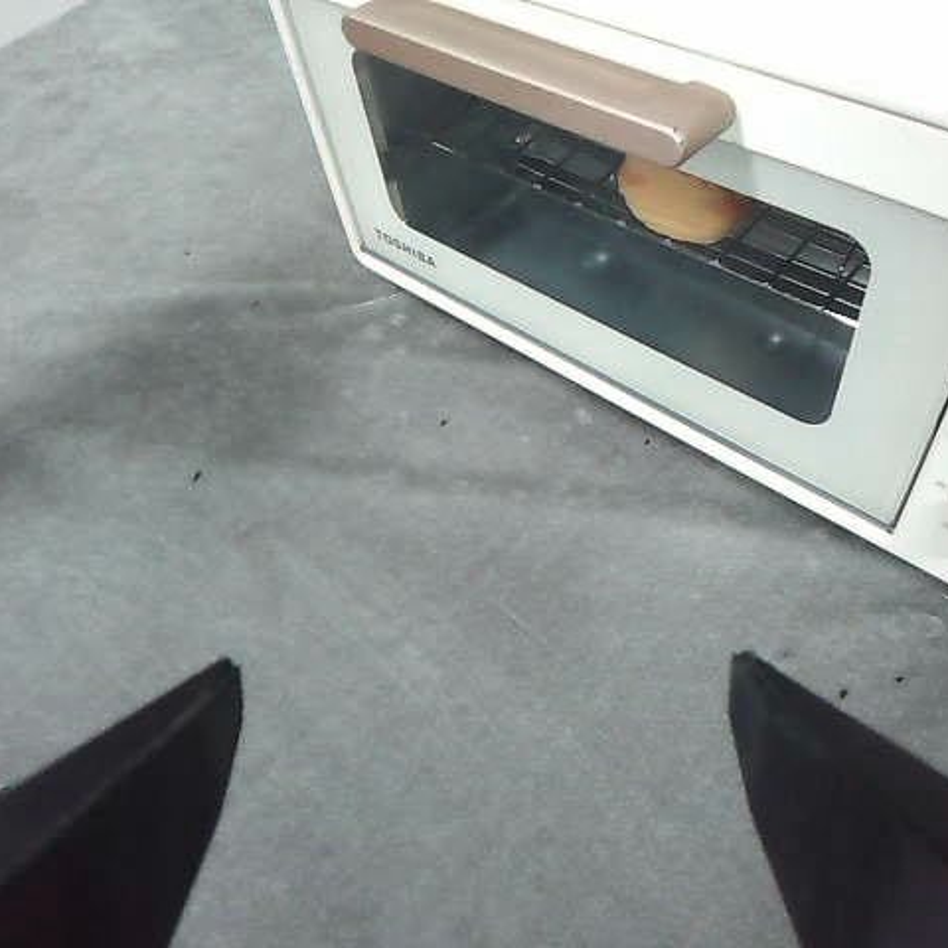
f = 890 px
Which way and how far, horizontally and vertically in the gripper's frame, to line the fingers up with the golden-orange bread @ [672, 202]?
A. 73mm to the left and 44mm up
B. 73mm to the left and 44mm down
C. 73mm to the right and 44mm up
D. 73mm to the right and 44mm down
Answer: C
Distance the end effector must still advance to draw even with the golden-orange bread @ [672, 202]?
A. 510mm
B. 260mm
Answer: B
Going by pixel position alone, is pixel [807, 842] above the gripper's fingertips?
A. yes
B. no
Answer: B
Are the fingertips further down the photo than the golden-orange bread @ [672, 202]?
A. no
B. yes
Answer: B
